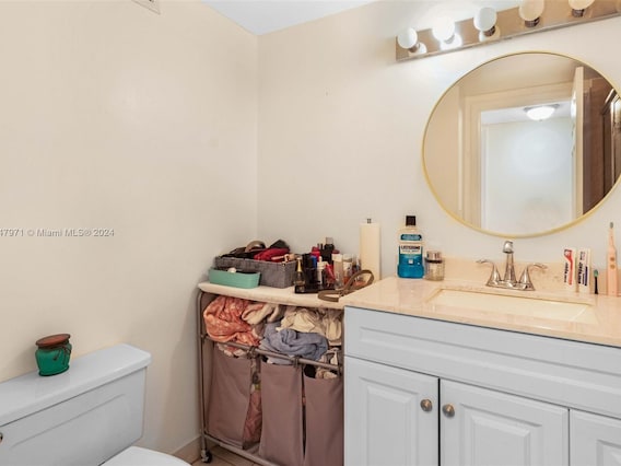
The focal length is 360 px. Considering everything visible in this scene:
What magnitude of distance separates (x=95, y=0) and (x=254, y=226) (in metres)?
1.24

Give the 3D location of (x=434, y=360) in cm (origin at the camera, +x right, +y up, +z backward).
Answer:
(39, -40, -111)

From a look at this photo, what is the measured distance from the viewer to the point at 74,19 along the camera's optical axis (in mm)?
1330

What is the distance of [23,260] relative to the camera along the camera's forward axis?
1.22 meters

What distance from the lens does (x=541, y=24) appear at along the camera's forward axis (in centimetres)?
138

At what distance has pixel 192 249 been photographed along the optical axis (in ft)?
5.88

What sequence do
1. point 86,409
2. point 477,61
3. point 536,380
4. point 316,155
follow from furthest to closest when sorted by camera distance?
point 316,155, point 477,61, point 86,409, point 536,380

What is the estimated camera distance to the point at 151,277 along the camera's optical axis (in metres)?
1.61

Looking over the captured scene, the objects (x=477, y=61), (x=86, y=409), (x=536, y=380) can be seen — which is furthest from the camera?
(x=477, y=61)

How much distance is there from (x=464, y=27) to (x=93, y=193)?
1661 mm

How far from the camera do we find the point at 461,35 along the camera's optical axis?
5.05ft

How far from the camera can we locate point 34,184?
48.8 inches

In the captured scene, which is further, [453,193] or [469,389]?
[453,193]

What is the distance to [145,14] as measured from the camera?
5.10 ft

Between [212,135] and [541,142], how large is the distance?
1.51m

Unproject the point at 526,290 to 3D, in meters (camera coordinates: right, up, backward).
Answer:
(0.85, -0.22, -1.38)

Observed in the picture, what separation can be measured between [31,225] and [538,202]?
1864 millimetres

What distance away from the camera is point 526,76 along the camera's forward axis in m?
1.44

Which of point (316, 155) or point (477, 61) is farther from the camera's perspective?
point (316, 155)

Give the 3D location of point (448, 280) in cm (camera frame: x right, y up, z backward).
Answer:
(61, -21, -157)

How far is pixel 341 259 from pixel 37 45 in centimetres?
138

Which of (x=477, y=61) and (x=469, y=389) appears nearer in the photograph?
(x=469, y=389)

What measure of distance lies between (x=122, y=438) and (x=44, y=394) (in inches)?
13.0
